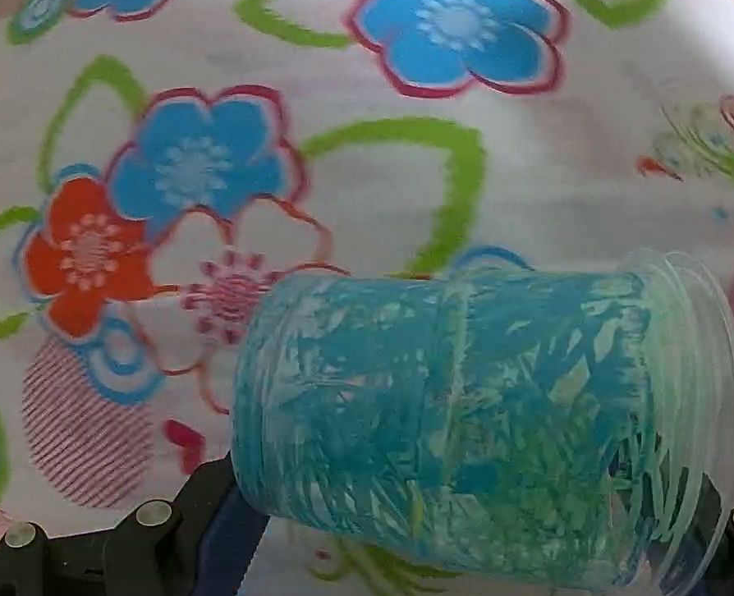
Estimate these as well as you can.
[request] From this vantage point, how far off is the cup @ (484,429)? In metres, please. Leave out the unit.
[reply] 0.07
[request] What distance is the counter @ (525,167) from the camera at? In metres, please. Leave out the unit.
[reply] 0.16
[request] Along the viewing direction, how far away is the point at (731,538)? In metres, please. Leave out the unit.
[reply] 0.06
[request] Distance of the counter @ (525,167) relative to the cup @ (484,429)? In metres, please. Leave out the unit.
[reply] 0.11
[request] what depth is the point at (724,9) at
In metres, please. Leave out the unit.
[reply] 0.16
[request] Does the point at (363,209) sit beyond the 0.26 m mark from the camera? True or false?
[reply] false
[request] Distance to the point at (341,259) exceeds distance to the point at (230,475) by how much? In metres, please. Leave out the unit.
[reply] 0.06
